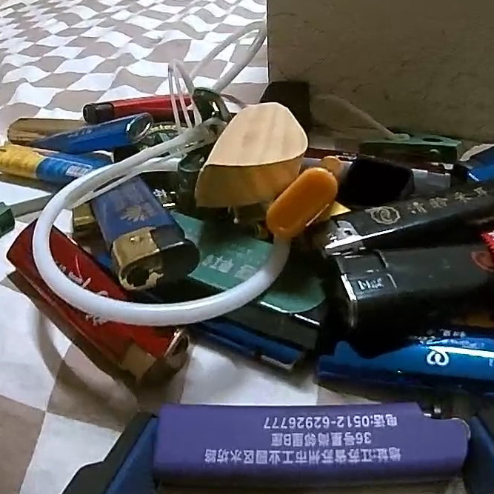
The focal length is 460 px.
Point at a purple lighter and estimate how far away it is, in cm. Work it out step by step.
Position in the image: (345, 444)
Edges: (310, 406), (311, 485)
Size in the image = sqrt((311 - 310)^2 + (485 - 406)^2) = 79 px
True size ≈ 1.9 cm
Depth = focal length * true size / size in the image = 460 * 1.9 / 79 = 11.1 cm
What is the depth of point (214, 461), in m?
0.10
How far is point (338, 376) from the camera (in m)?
0.13
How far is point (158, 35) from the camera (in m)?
0.38
